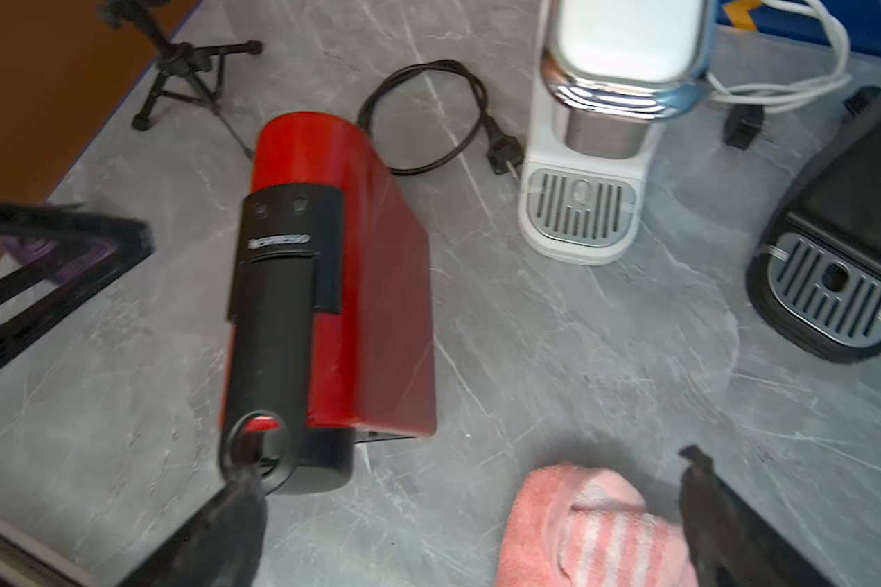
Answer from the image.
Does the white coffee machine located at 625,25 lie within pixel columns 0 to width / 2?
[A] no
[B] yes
[A]
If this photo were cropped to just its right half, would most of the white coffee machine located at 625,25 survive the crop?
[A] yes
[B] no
[A]
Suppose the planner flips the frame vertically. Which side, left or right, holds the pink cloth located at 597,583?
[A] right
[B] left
[A]
